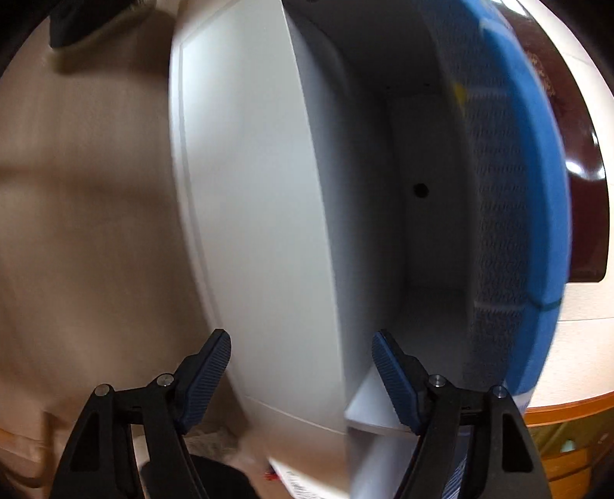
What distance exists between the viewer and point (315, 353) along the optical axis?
0.191 meters

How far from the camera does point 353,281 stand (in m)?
0.195

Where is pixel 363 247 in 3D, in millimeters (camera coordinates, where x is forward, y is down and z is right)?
(217, -2, 52)

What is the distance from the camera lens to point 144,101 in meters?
0.281

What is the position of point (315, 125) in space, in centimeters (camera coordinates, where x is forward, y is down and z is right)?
(15.1, -8.7, 0.6)

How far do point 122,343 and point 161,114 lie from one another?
1.269 ft

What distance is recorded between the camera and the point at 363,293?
8.47 inches

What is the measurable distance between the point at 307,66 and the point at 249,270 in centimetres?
18.0

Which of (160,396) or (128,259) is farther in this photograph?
(128,259)

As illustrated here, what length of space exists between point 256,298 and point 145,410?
0.162 metres

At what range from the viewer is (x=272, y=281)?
7.69 inches

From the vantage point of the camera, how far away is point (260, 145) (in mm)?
168

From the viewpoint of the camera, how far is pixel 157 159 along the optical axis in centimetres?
32.3

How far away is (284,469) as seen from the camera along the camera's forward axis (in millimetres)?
334

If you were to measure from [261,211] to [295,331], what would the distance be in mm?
104

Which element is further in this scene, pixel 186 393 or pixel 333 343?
pixel 333 343

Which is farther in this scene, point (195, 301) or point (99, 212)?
point (195, 301)
